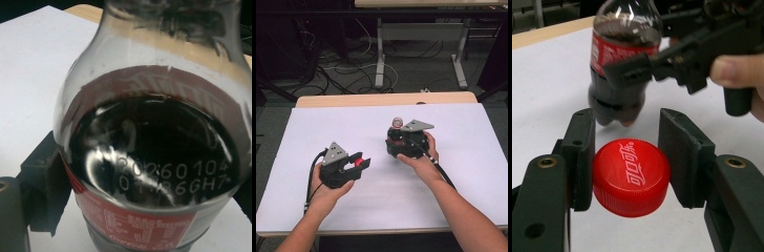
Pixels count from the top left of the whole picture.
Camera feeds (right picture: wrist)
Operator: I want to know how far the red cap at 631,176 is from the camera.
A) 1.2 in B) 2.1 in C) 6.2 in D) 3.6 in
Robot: D
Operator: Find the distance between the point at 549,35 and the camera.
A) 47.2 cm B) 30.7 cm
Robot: A
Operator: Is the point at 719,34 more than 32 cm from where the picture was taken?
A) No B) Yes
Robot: A
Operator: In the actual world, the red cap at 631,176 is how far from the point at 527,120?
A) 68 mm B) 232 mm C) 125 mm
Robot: B
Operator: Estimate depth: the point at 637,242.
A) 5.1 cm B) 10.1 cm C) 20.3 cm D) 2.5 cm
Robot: C
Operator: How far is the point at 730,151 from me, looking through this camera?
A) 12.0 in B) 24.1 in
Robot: A
